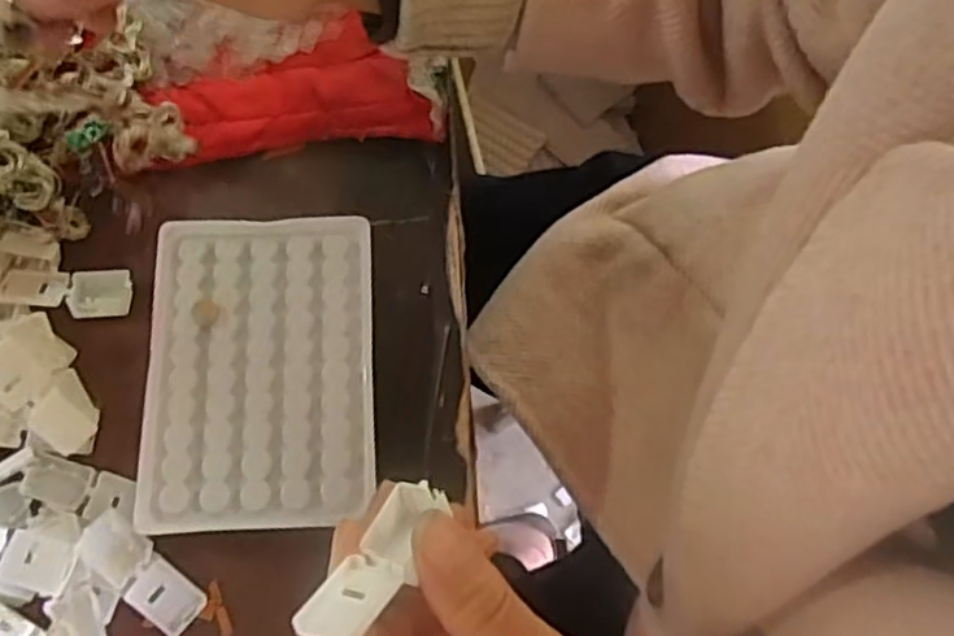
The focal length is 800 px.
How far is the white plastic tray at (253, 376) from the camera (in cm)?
34.7
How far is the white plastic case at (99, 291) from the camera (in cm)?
36.7
